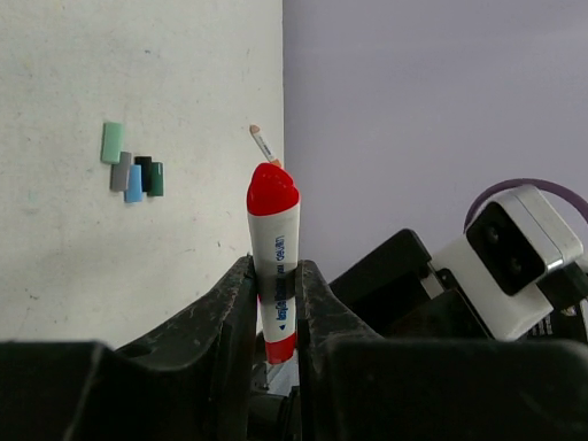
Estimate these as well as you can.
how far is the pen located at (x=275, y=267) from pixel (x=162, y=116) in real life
Roughly 12.9 inches
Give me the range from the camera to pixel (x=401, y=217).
Roughly 31.5 inches
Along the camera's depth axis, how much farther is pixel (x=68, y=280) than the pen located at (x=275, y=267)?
Roughly 6.9 inches
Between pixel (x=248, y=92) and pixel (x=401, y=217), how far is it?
Roughly 14.0 inches
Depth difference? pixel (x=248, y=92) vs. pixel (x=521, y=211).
Roughly 16.2 inches
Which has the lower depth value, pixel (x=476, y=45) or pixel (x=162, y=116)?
Pixel (x=162, y=116)
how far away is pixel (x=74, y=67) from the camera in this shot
Roughly 12.1 inches
